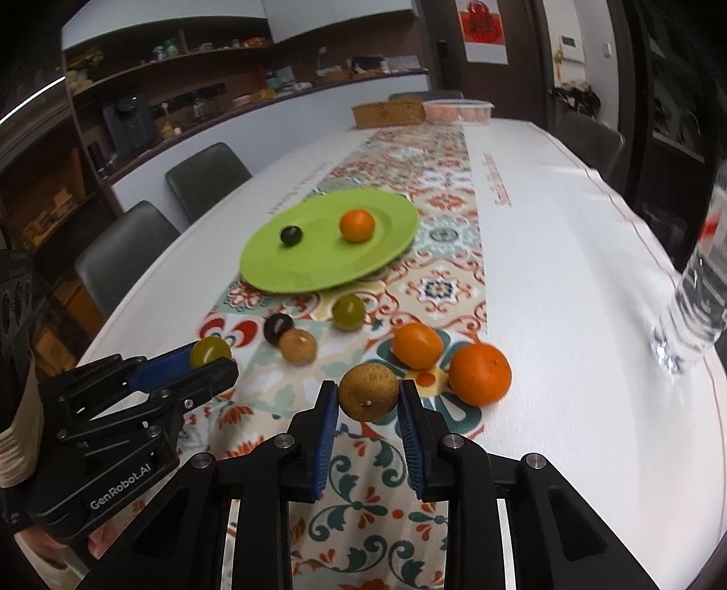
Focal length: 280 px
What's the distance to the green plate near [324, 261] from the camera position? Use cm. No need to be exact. 30
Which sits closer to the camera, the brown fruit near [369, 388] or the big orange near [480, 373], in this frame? brown fruit
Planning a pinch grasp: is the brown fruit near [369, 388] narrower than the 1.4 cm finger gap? No.
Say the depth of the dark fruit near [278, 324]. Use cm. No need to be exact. 22
